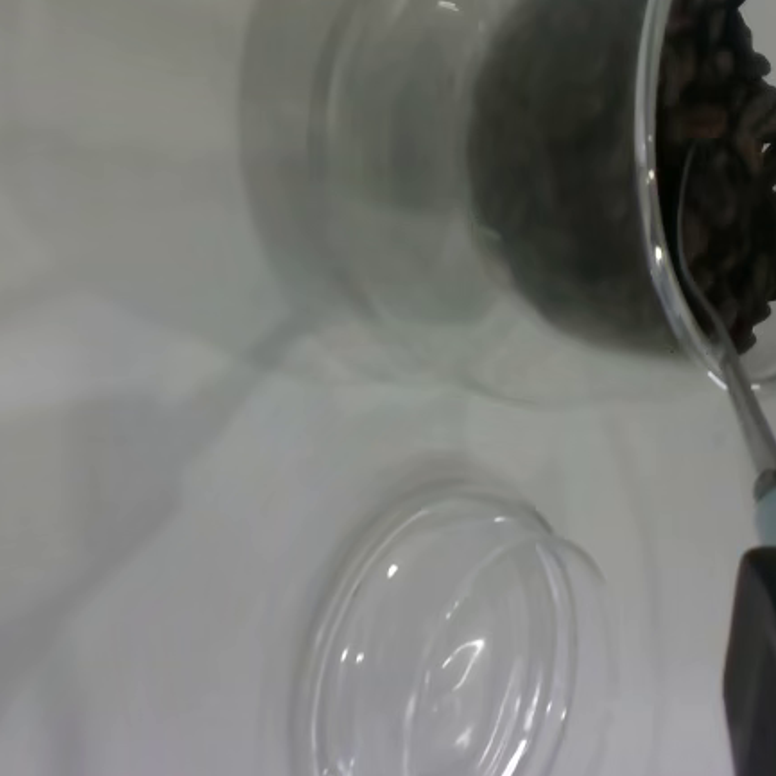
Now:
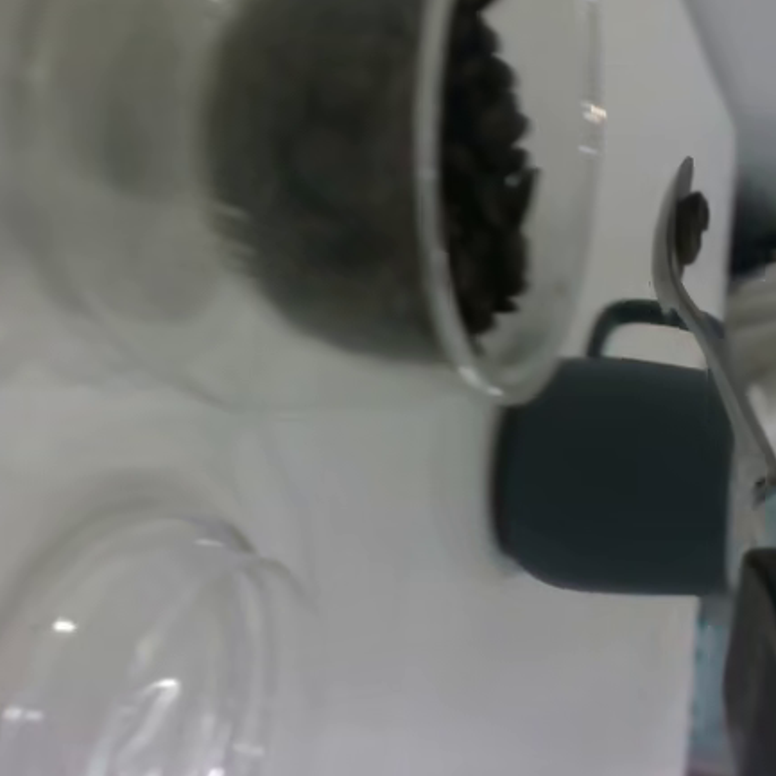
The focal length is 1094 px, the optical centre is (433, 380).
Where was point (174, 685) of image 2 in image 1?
[483, 643]
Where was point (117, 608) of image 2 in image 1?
[423, 576]
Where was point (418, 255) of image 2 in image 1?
[652, 264]
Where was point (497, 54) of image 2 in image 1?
[754, 49]
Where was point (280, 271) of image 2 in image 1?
[538, 280]
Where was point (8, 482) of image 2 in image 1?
[324, 470]
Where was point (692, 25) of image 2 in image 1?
out of view
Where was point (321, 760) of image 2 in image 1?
[629, 721]
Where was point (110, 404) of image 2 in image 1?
[408, 398]
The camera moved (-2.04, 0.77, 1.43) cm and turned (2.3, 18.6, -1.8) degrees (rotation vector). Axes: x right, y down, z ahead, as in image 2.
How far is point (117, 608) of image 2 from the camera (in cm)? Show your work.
Match in image 1: (423, 576)
Lens distortion: small
Without the rotation = (423, 576) rotated by (-2.3, -18.6, 1.8) degrees = (44, 629)
Shift in x = 44 - 117 = -73 px
Pixels from centre = 44 - 433 = -389 px
Depth = (focal length * move right - pixels from centre * move ahead) / shift = (1094 * (-2.04) - (-389) * 1.43) / (-73) = (-2231.76 - (-556.27)) / (-73) = -1675.49 / (-73) = 23.0 cm
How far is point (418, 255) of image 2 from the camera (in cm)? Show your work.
Match in image 1: (652, 264)
Lens distortion: small
Without the rotation = (652, 264) rotated by (-2.3, -18.6, 1.8) degrees = (296, 311)
Shift in x = 296 - 418 = -122 px
Pixels from centre = 296 - 433 = -137 px
Depth = (focal length * move right - pixels from centre * move ahead) / shift = (1094 * (-2.04) - (-137) * 1.43) / (-122) = (-2231.76 - (-195.91)) / (-122) = -2035.85 / (-122) = 16.7 cm
